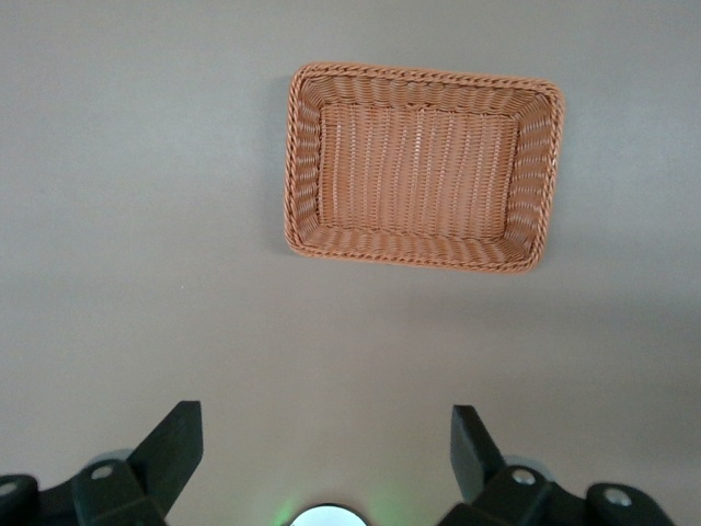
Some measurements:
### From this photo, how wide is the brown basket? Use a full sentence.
The span of the brown basket from edge to edge is 24.5 cm.

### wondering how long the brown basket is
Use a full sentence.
A ruler laid along the brown basket would read about 34.3 cm.

